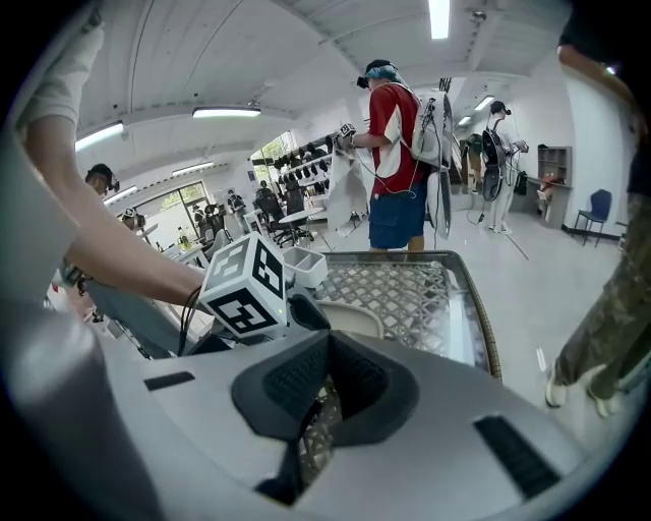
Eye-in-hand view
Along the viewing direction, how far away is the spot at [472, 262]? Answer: Maybe 47.8 in.
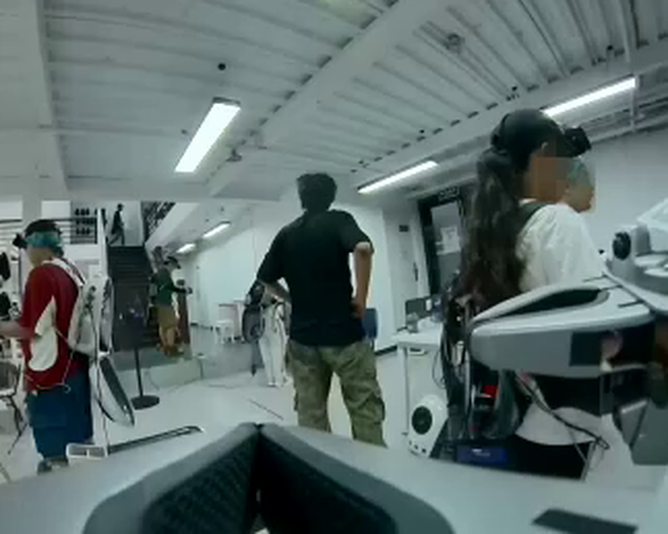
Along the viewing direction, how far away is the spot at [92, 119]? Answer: Maybe 79.8 in.
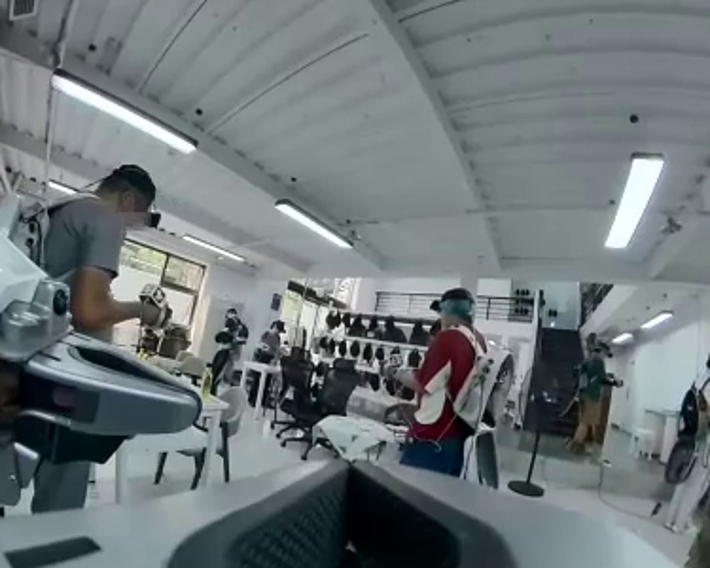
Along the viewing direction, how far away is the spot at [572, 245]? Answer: Maybe 117.0 in.
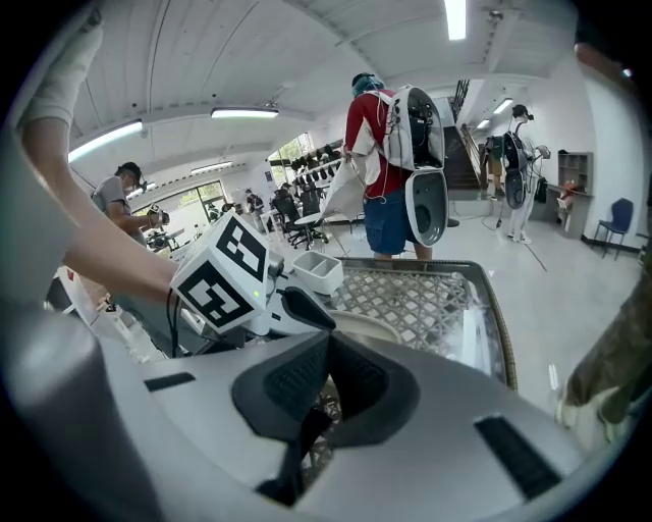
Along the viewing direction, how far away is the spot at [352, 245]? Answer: Maybe 93.5 in.
